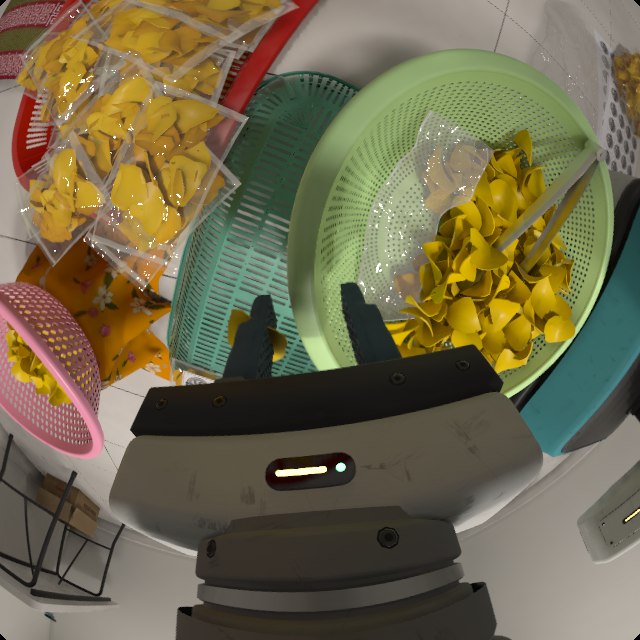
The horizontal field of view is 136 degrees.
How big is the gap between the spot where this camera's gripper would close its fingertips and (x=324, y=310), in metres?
0.024

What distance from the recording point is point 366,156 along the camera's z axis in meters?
0.158

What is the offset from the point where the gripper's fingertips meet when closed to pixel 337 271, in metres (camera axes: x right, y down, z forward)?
(0.021, -0.028, 0.045)

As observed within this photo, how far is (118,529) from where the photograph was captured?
129.6cm

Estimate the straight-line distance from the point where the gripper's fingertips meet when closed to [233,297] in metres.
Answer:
0.134

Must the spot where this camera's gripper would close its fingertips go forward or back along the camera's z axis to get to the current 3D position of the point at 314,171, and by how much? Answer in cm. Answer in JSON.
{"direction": "back", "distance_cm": 4.0}

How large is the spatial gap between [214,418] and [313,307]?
0.108m

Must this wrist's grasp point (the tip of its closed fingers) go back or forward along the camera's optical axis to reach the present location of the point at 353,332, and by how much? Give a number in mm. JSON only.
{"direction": "back", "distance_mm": 43}

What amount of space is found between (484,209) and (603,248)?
0.147 m

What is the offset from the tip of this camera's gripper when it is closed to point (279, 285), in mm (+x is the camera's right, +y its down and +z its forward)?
(-33, -24, 103)

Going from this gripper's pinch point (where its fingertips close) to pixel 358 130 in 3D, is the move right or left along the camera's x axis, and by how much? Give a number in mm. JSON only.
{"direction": "right", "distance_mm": 27}

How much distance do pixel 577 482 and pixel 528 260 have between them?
7.333ft

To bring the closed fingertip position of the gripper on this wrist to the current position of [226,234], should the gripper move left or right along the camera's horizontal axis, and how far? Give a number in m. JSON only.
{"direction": "left", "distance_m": 0.080}

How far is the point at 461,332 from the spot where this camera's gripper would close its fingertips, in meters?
0.157

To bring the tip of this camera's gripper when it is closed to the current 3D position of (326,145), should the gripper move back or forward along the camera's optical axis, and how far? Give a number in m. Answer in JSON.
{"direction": "back", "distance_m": 0.047}

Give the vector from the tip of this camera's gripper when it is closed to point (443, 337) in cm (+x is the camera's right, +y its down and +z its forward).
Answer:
(11.9, 2.6, 6.3)

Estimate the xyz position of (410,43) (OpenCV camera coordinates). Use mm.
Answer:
(115, -352, 200)

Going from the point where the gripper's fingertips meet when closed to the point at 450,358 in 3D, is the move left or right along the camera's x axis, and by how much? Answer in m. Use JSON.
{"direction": "right", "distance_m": 0.047}

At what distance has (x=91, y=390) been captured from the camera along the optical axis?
0.716 feet

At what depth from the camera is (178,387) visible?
0.077m
